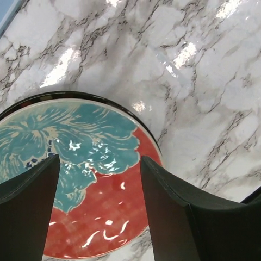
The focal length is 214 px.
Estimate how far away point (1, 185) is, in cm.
9.2
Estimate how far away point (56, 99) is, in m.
0.20
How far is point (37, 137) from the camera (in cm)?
23.1
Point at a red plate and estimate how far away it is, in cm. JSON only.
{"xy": [101, 228], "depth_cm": 28.1}
